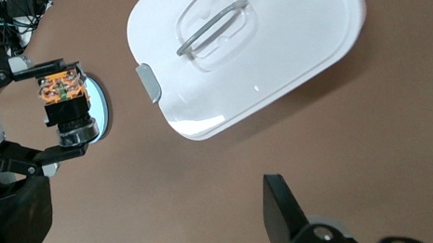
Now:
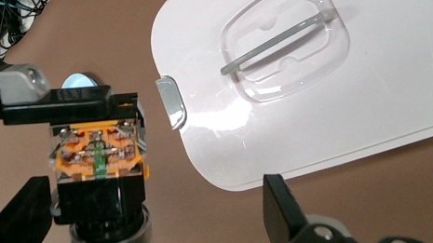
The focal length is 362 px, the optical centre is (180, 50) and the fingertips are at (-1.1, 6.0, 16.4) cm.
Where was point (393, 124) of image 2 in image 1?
[291, 71]
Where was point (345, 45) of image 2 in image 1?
[255, 22]
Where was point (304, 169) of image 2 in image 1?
[243, 114]
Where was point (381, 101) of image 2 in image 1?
[282, 57]
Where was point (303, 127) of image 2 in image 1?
[238, 84]
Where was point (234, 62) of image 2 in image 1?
[184, 44]
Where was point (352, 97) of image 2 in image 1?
[265, 57]
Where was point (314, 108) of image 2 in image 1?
[243, 69]
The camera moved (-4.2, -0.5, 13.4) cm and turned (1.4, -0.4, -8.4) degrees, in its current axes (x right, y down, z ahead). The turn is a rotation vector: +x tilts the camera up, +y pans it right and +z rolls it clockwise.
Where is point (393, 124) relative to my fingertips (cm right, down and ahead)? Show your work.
Same point in image 1: (291, 71)
Lens distortion: small
With the camera's turn undone = (291, 71) rotated by (-1.4, 0.4, 8.4) degrees = (289, 96)
Parallax in x = 289 - 393 = -104 px
Pixels from centre = 289 - 180 = 109 px
Depth = (focal length * move right - pixels from centre * move ahead) / parallax = (362 * (-4.2) - 109 * 13.4) / (-104) = (-1520.4 - 1460.6) / (-104) = -2981 / (-104) = 28.7 cm
Right of the camera ≈ 17.1 cm
Down from the camera ≈ 5.9 cm
From the fingertips = (right, down, depth) - fingertips = (17.1, 5.9, 28.7) - (-1.1, 6.0, 16.4) = (18.2, -0.1, 12.3) cm
If I closed now, would that point be between the fingertips? no
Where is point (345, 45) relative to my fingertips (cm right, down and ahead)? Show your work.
Same point in image 1: (255, 22)
Lens distortion: small
With the camera's turn undone = (255, 22) rotated by (-1.4, 0.4, 8.4) degrees = (260, 42)
Parallax in x = 260 - 345 = -85 px
Pixels from centre = 260 - 180 = 80 px
Depth = (focal length * move right - pixels from centre * move ahead) / parallax = (362 * (-4.2) - 80 * 13.4) / (-85) = (-1520.4 - 1072) / (-85) = -2592.4 / (-85) = 30.5 cm
Right of the camera = (x - centre x) * depth / focal length = (345 - 180) * 30.5 / 362 = 13.9 cm
Down from the camera = (y - centre y) * depth / focal length = (45 - 50) * 30.5 / 362 = -0.4 cm
From the fingertips = (right, down, depth) - fingertips = (13.9, -0.4, 30.5) - (-1.1, 6.0, 16.4) = (15.0, -6.4, 14.1) cm
If I closed now, would that point be between the fingertips? no
